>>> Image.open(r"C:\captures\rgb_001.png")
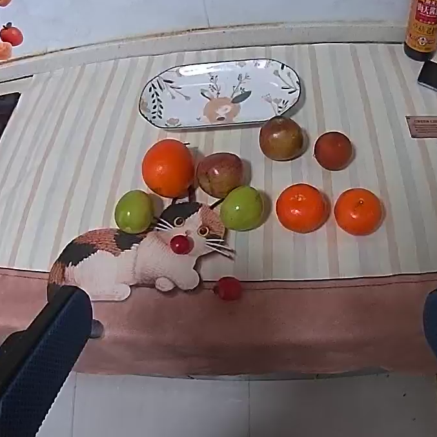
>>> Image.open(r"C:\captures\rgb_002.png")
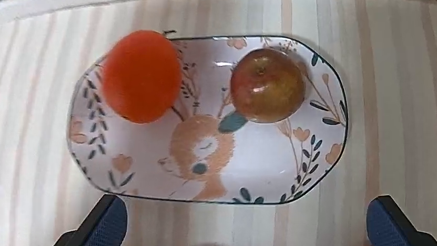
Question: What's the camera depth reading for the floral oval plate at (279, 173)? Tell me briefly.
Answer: About 11.4 inches from the camera.

